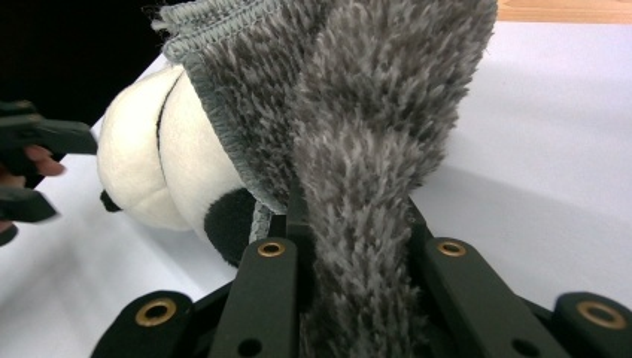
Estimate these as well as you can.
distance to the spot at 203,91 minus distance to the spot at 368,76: 0.023 m
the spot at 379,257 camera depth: 0.073 m
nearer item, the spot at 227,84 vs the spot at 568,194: The spot at 227,84
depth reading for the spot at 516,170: 0.192 m
